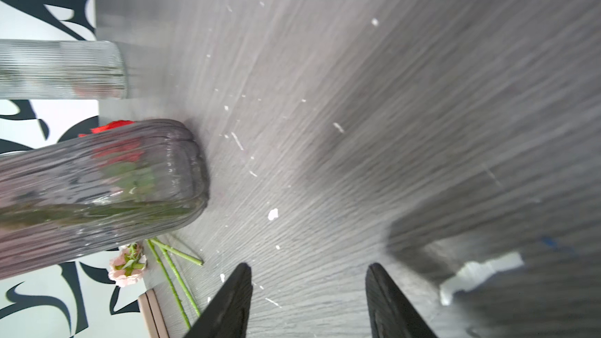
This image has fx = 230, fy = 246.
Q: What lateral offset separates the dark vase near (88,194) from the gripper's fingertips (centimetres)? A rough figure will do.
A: left: 16 centimetres
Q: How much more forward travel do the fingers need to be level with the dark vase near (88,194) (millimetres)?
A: about 72 millimetres
